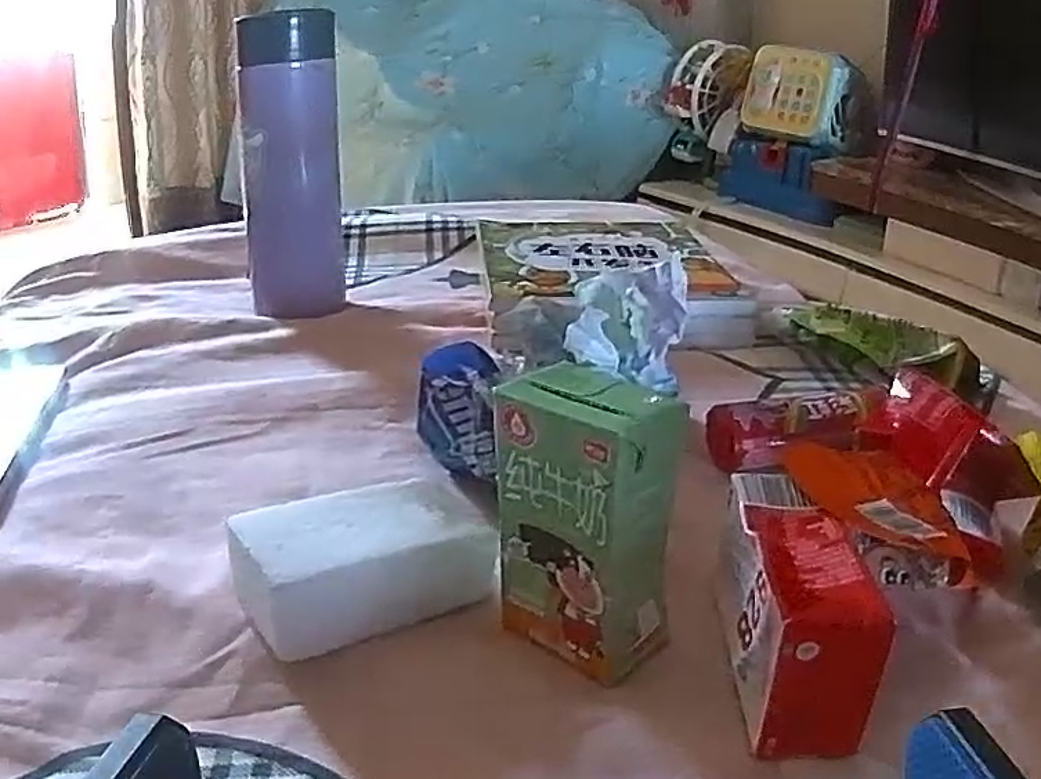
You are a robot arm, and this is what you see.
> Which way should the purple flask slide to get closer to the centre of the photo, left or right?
Right.
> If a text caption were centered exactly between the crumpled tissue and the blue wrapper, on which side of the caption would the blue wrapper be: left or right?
Left.
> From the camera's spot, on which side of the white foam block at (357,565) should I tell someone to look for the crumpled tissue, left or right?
Right.
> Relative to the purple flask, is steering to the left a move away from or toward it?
Toward.
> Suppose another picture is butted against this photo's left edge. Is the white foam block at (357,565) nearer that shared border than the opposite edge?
Yes.
